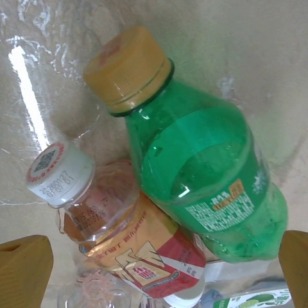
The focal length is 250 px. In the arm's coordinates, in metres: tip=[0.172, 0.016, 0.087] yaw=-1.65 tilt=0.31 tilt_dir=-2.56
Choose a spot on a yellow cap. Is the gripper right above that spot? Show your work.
Yellow cap: pixel (129, 70)
Where the gripper would land: (152, 195)
Gap right in the image ≈ -0.006 m
Gap up in the image ≈ 0.055 m
Image right, in the arm's axes = (cos(yaw), sin(yaw)) = (cos(-1.65), sin(-1.65)) = (-0.079, -0.997)
Image up, in the arm's axes = (-sin(yaw), cos(yaw)) = (0.997, -0.079)
Move = gap right × image right + gap up × image up = -0.006 × (-0.079, -0.997) + 0.055 × (0.997, -0.079) = (0.055, 0.002) m
Target = tip + move = (0.172, 0.016) + (0.055, 0.002) = (0.227, 0.018) m
Length of the move = √(0.055² + 0.002²) = 0.055 m
Lined up (within 0.02 m)? 0.055 ≥ 0.02, so no
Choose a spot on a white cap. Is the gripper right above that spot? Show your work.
White cap: pixel (59, 174)
Where the gripper would land: (152, 195)
Gap right in the image ≈ -0.041 m
Gap up in the image ≈ 0.005 m
Image right, in the arm's axes = (cos(yaw), sin(yaw)) = (cos(-1.65), sin(-1.65)) = (-0.079, -0.997)
Image up, in the arm's axes = (-sin(yaw), cos(yaw)) = (0.997, -0.079)
Move = gap right × image right + gap up × image up = -0.041 × (-0.079, -0.997) + 0.005 × (0.997, -0.079) = (0.008, 0.040) m
Target = tip + move = (0.172, 0.016) + (0.008, 0.040) = (0.180, 0.056) m
Length of the move = √(0.008² + 0.040²) = 0.041 m
Lined up (within 0.02 m)? 0.041 ≥ 0.02, so no
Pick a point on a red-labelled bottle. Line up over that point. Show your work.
Red-labelled bottle: pixel (134, 240)
Where the gripper would land: (152, 195)
Gap right in the image ≈ -0.011 m
Gap up in the image ≈ -0.036 m
Image right, in the arm's axes = (cos(yaw), sin(yaw)) = (cos(-1.65), sin(-1.65)) = (-0.079, -0.997)
Image up, in the arm's axes = (-sin(yaw), cos(yaw)) = (0.997, -0.079)
Move = gap right × image right + gap up × image up = -0.011 × (-0.079, -0.997) + (-0.036) × (0.997, -0.079) = (-0.035, 0.014) m
Target = tip + move = (0.172, 0.016) + (-0.035, 0.014) = (0.137, 0.030) m
Length of the move = √((-0.035)² + 0.014²) = 0.038 m
Lined up to begin with (within 0.02 m)? 0.038 ≥ 0.02, so no
